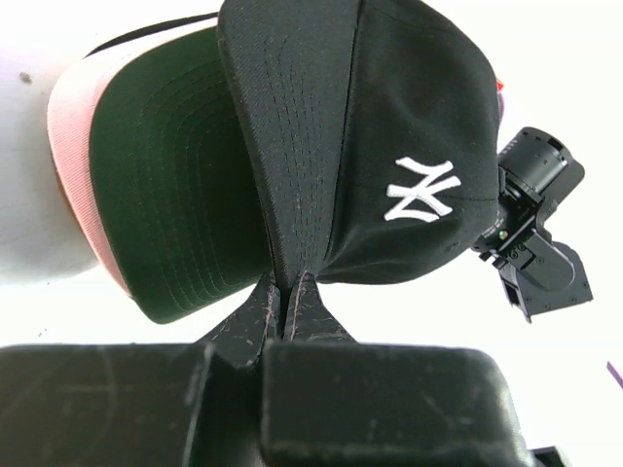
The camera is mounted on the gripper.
Tell me how far it is between point column 87, row 311 and point column 107, row 284. [millimeters] Roughly 24 millimeters.
Find the difference in distance from the camera, point column 460, row 342 versus point column 101, row 385. [millimeters] Roughly 604 millimeters.
hey which is further back, point column 65, row 166 or point column 504, row 84 Point column 504, row 84.
